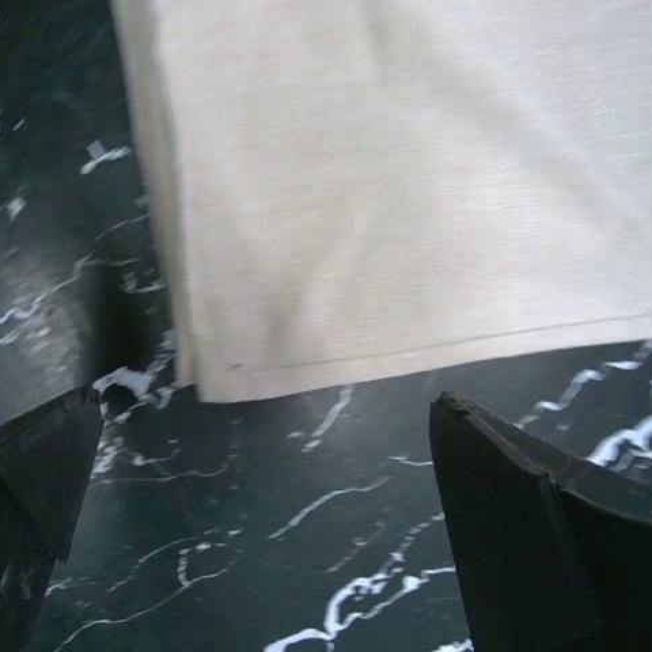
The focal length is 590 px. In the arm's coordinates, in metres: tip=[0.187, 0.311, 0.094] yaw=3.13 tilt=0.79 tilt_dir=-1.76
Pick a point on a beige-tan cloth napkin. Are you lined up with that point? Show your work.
Beige-tan cloth napkin: pixel (444, 169)
Where the gripper would land if lowered straight down: (236, 364)
Gap right in the image ≈ 0.082 m
Gap up in the image ≈ 0.071 m
Image right, in the arm's axes = (cos(yaw), sin(yaw)) = (cos(3.13), sin(3.13)) = (-1.000, 0.012)
Image up, in the arm's axes = (-sin(yaw), cos(yaw)) = (-0.012, -1.000)
Move = gap right × image right + gap up × image up = 0.082 × (-1.000, 0.012) + 0.071 × (-0.012, -1.000) = (-0.083, -0.070) m
Target = tip + move = (0.187, 0.311) + (-0.083, -0.070) = (0.104, 0.241) m
Length of the move = √((-0.083)² + (-0.070)²) = 0.109 m
Lined up (within 0.02 m)? 0.109 ≥ 0.02, so no
